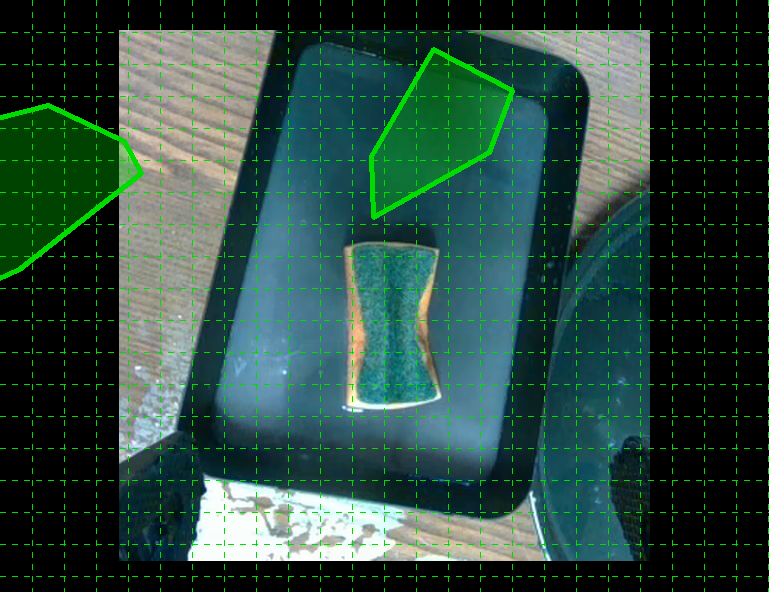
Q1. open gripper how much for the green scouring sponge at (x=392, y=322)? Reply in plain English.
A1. The green scouring sponge at (x=392, y=322) has a width of 4.6 cm.

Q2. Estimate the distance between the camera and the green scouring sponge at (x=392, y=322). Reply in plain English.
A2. The image puts the green scouring sponge at (x=392, y=322) at a depth of 27.7 cm.

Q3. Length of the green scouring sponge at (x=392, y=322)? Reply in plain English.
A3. The object referred to as the green scouring sponge at (x=392, y=322) is roughly 9.3 cm long.

